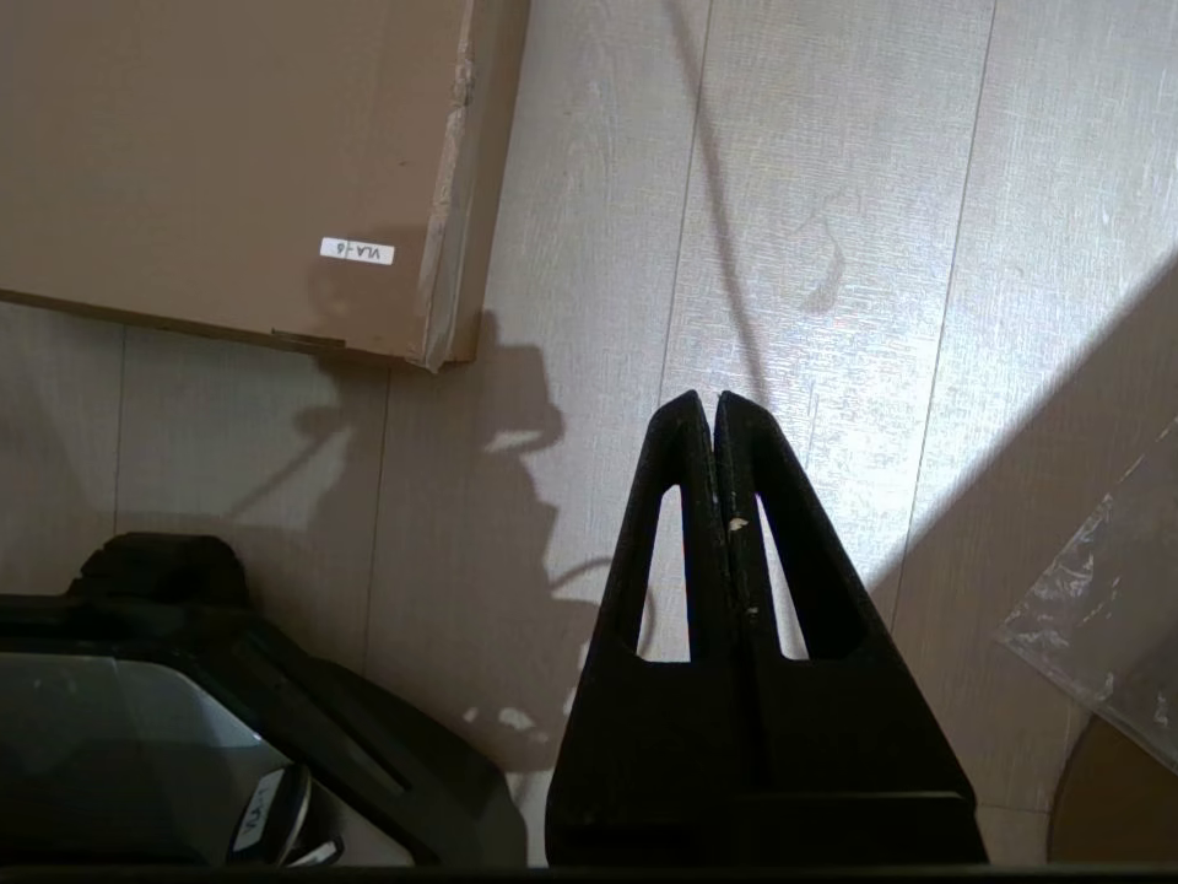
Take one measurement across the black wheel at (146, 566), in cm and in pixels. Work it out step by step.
True span ≈ 10.4 cm
Endpoints: (84, 563), (243, 572)
Span in pixels = √((243 − 84)² + (572 − 563)²) = 159 px
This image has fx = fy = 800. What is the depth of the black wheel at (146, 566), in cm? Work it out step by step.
Distance = focal length × true span / span in pixels = 800 × 10.4 / 159 = 52.3 cm
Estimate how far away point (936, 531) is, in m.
0.594
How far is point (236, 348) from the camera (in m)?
0.587
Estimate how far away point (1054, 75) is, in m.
0.554
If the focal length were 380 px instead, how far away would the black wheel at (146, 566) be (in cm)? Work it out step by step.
Distance = focal length × true span / span in pixels = 380 × 10.4 / 159 = 24.9 cm
